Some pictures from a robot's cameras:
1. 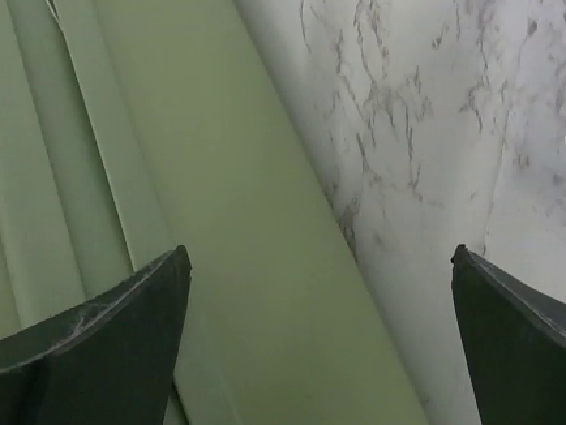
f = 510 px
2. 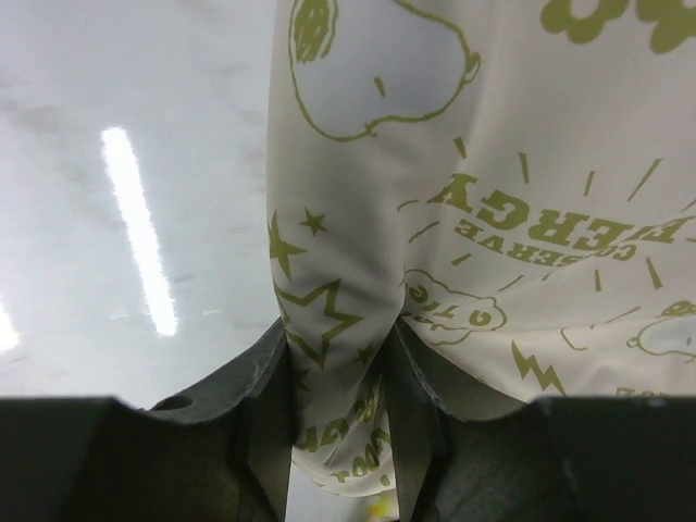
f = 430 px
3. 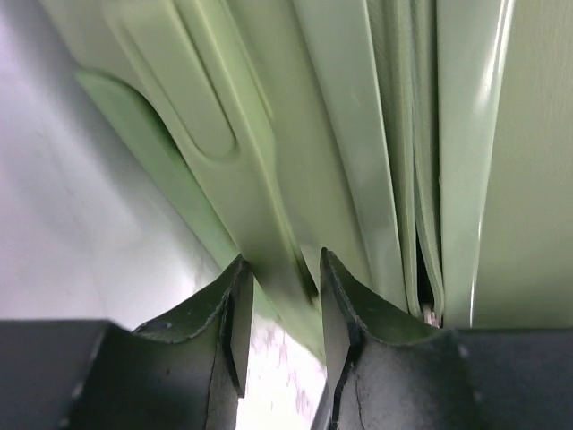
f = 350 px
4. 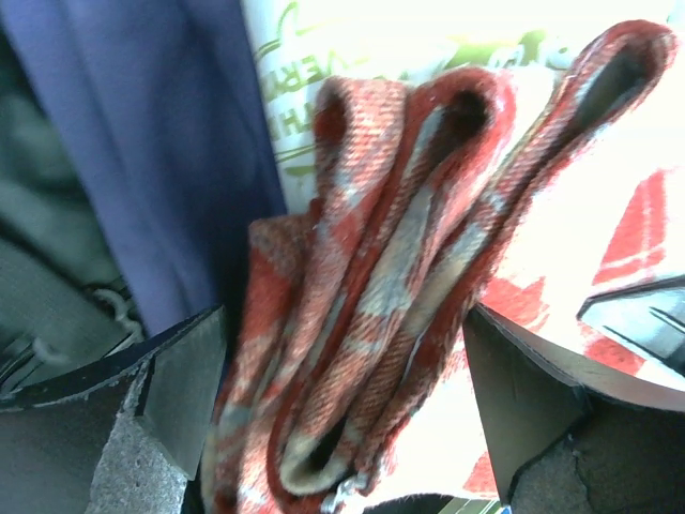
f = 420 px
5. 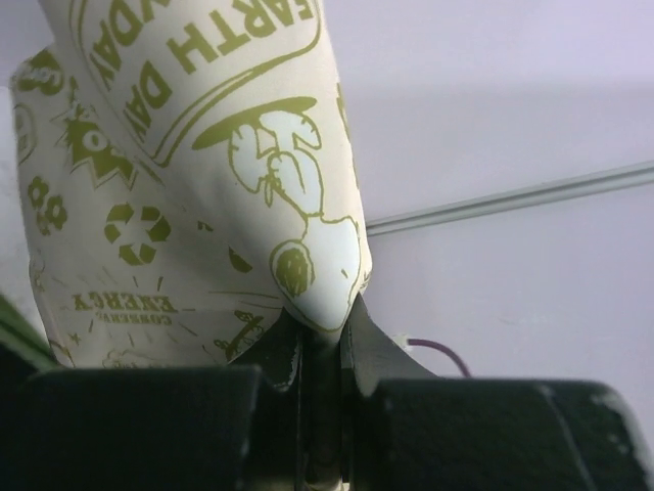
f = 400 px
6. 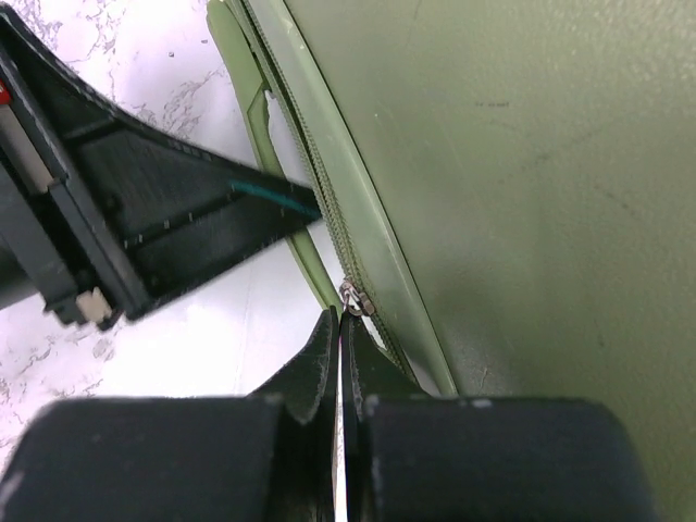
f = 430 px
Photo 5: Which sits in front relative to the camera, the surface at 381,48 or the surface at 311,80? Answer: the surface at 311,80
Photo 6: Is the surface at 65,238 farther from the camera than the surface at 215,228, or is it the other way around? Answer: the surface at 215,228
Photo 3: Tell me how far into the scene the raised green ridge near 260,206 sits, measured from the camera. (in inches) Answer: approx. 4.4 inches
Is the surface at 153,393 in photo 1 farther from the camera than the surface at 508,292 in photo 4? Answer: nope
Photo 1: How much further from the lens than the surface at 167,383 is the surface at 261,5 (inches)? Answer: approx. 5.4 inches
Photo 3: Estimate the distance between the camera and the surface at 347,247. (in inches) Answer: approx. 5.6 inches
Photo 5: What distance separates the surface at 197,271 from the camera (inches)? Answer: approx. 5.0 inches
